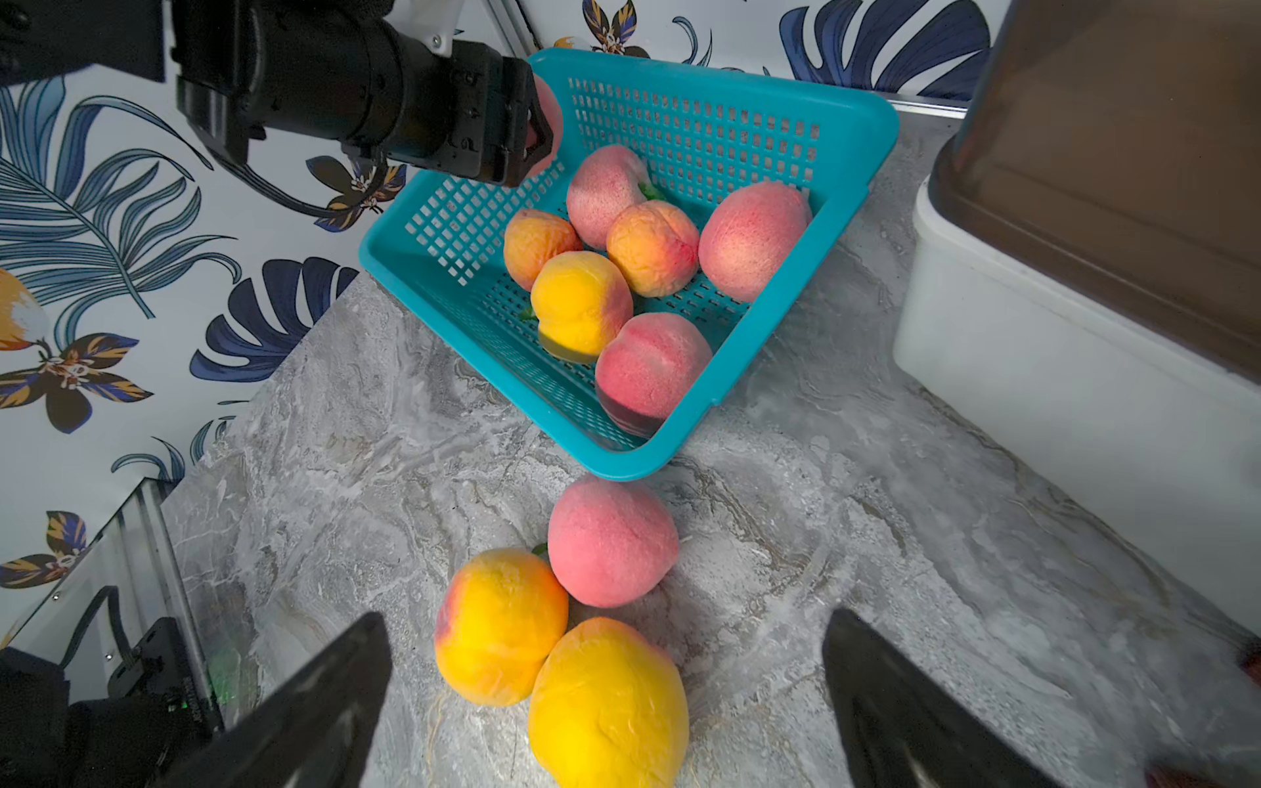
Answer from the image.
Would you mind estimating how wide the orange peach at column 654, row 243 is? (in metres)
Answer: 0.062 m
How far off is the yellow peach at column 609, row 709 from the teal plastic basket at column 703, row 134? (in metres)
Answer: 0.364 m
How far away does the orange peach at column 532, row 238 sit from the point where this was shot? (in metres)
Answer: 0.370 m
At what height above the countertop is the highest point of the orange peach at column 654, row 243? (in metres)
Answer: 0.073 m
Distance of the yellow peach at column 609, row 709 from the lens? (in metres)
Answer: 0.202 m
